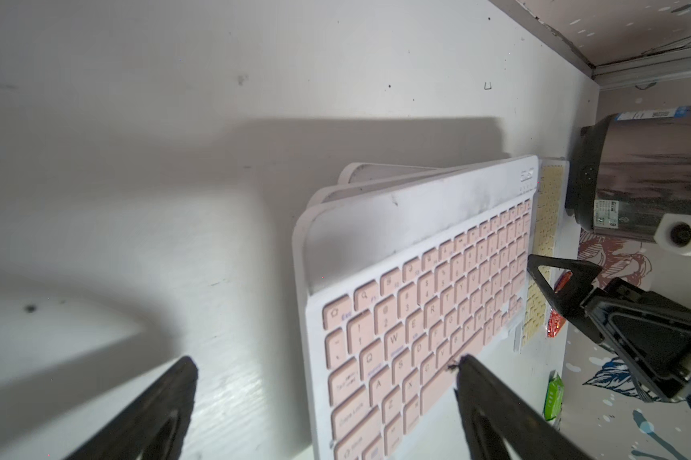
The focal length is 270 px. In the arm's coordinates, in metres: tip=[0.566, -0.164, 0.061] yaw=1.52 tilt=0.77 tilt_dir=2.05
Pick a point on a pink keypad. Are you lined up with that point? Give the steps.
Pink keypad: at (422, 304)
Going straight down, the gripper lands at: (314, 357)
Offset right in the picture ≈ 0.071 m
Offset up in the picture ≈ 0.000 m
Picture right, in the arm's axes = (cos(yaw), sin(yaw)) = (cos(1.52), sin(1.52)) = (0.051, 0.999)
Picture up, in the arm's axes = (-sin(yaw), cos(yaw)) = (-0.999, 0.051)
Move = offset right · picture right + offset up · picture up = 0.071 · (0.051, 0.999) + 0.000 · (-0.999, 0.051) = (0.004, 0.071) m
Target = tip + move = (0.566, -0.164) + (0.004, 0.071) = (0.570, -0.093) m
Distance to move = √(0.004² + 0.071²) = 0.071 m
Lined up (within 0.02 m)? 0.071 ≥ 0.02, so no
